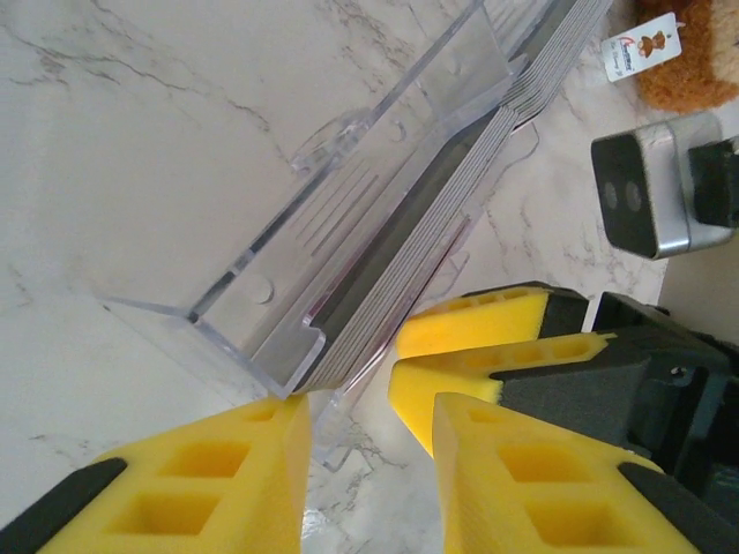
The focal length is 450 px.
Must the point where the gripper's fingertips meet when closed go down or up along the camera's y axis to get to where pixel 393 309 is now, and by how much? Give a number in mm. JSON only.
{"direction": "up", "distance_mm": 20}

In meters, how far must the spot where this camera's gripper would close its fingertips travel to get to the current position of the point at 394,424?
0.131

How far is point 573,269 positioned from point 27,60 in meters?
0.322

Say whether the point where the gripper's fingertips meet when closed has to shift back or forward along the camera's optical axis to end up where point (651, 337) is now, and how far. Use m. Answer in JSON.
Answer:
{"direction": "forward", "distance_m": 0.030}

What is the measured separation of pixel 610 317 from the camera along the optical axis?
0.167 m

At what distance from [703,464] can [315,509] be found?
14.2 centimetres

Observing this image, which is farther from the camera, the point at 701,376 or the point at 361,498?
the point at 361,498

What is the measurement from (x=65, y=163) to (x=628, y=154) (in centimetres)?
17.6

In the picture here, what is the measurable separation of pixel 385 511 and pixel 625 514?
0.603 ft

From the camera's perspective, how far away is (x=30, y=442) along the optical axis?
0.431 ft

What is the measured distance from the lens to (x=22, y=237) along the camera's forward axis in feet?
0.429

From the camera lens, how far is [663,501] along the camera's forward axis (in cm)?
5.4

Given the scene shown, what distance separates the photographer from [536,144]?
29.8cm

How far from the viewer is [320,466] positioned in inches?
7.60

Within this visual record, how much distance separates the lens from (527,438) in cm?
7.0

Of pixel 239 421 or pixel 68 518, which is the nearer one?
pixel 68 518

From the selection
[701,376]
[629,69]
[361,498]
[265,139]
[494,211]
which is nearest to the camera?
[701,376]

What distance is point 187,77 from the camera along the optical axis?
6.30 inches

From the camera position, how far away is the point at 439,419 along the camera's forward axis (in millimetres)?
88

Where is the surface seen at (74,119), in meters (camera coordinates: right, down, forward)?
(-0.091, -0.048, 0.139)

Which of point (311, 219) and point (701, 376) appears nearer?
point (701, 376)

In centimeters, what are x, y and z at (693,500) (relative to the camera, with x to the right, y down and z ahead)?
(4.0, 2.8, 5.5)

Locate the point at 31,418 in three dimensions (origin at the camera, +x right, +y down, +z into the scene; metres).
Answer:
(-0.099, 0.042, 0.132)

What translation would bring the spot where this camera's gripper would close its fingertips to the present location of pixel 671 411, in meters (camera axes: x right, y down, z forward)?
(0.082, 0.008, 0.027)

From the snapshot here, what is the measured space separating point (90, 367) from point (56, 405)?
1.4 cm

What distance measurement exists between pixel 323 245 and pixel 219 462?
13.1 centimetres

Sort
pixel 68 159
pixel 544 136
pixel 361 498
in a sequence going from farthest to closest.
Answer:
pixel 544 136 → pixel 361 498 → pixel 68 159
